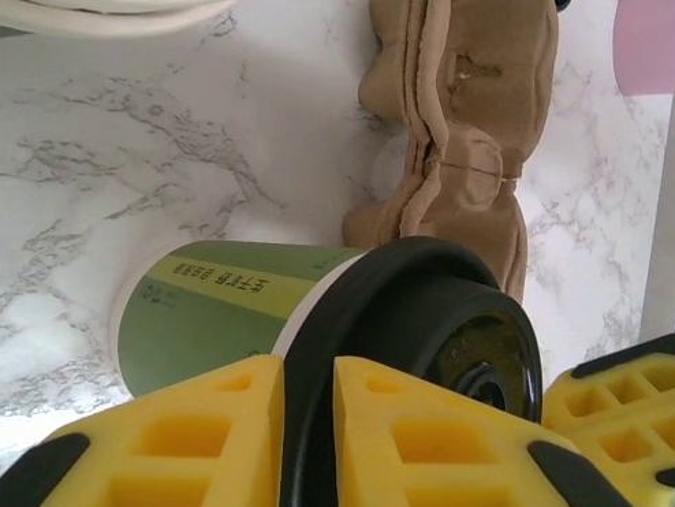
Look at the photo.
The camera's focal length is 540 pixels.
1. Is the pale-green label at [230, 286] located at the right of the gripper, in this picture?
no
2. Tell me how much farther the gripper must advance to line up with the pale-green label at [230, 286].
approx. 4.7 centimeters
